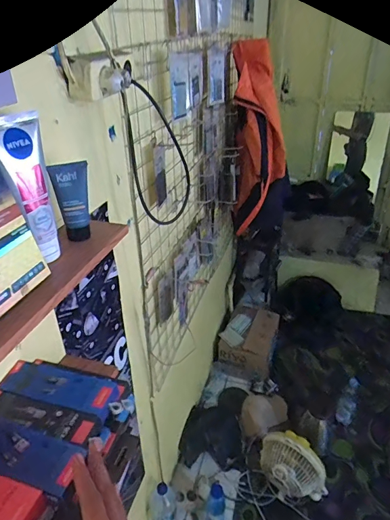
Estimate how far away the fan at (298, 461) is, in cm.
142.8
